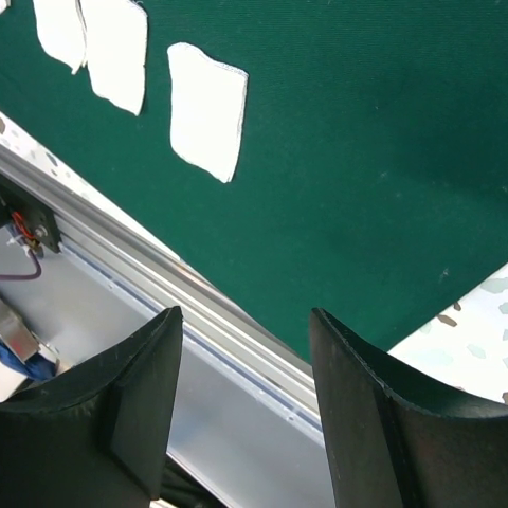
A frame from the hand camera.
Measured at the fingertips, my distance to the green cloth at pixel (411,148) is 9.7 centimeters.
